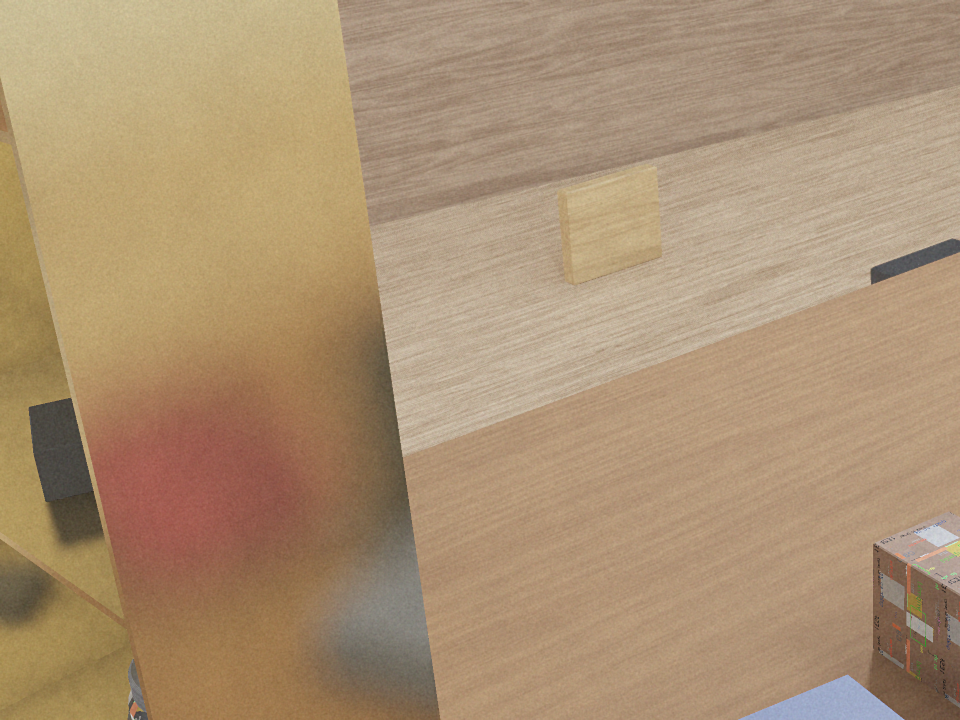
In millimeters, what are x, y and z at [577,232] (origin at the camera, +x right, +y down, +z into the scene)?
(233, -305, 3663)

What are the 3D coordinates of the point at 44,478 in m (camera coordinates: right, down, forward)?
(-0.229, 0.062, 0.805)

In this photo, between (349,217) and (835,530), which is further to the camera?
(835,530)

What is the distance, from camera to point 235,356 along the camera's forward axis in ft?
2.28

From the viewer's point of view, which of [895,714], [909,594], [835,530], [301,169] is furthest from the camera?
[835,530]

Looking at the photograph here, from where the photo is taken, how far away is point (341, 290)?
0.73m

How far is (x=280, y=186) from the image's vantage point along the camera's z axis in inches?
27.15

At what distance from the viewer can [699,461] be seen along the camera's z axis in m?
1.26

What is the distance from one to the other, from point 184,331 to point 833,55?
4.32 meters

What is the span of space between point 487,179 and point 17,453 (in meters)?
3.57

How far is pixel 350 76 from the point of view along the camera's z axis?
4117 mm

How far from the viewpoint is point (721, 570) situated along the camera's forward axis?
111.0cm

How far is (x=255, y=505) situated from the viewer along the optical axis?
724 millimetres

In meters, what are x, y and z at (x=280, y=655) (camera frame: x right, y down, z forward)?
(-0.098, 0.146, 0.757)

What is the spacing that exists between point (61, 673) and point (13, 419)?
9.33 inches

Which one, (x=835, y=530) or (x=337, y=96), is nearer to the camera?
(x=337, y=96)

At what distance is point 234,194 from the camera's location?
67.4cm

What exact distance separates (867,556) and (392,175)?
128.60 inches

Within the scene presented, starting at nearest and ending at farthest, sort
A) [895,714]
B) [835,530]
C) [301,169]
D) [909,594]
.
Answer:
1. [301,169]
2. [895,714]
3. [909,594]
4. [835,530]

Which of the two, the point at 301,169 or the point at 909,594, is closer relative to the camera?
the point at 301,169

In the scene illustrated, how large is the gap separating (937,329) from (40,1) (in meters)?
1.05

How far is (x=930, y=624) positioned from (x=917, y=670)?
42mm

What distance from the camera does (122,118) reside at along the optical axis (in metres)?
0.63
